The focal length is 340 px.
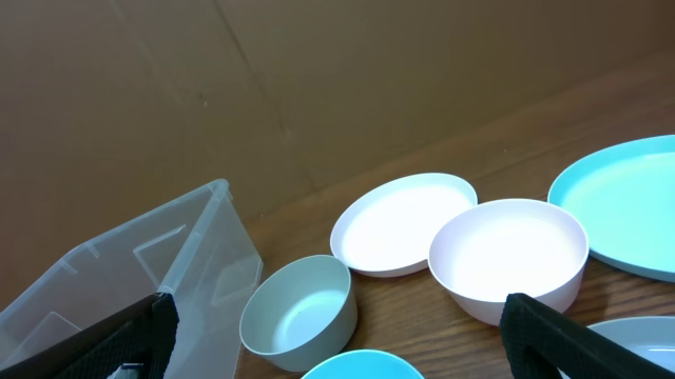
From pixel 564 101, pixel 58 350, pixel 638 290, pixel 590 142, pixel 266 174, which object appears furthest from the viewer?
pixel 266 174

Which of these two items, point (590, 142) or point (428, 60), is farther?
point (428, 60)

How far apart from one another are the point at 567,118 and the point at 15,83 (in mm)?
870

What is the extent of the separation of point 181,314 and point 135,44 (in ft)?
1.52

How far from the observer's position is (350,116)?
1.937ft

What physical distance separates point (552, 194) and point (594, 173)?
56 millimetres

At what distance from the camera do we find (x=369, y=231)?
45.3cm

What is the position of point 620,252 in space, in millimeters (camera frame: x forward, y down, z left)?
(272, 52, -230)

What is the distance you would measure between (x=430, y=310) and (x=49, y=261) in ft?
2.70

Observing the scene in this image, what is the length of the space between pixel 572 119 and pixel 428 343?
1.274 ft

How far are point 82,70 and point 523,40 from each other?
2.342ft

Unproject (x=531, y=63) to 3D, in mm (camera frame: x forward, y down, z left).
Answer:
(547, -201, -317)

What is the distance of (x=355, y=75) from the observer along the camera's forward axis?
0.56 metres

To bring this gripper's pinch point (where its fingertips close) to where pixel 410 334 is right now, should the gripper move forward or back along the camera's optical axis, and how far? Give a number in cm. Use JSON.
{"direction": "forward", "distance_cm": 19.8}

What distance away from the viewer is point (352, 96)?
22.64 inches

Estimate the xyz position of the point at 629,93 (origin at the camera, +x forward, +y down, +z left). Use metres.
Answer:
(0.464, -0.130, -0.404)

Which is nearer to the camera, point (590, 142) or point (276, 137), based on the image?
point (590, 142)

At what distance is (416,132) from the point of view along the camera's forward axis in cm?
60.1

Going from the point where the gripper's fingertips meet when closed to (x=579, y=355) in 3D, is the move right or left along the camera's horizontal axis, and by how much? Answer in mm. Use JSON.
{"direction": "right", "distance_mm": 47}

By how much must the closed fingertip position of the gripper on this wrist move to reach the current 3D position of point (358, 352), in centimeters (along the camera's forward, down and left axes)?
(14.9, 8.3, -1.7)

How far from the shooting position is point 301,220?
569mm

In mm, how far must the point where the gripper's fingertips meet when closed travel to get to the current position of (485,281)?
250

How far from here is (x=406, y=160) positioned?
0.59 metres

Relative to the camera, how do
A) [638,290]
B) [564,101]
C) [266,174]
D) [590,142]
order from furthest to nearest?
[266,174], [564,101], [590,142], [638,290]

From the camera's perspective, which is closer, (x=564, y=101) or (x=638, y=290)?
(x=638, y=290)

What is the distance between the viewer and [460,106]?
0.58 m

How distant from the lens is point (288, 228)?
0.56m
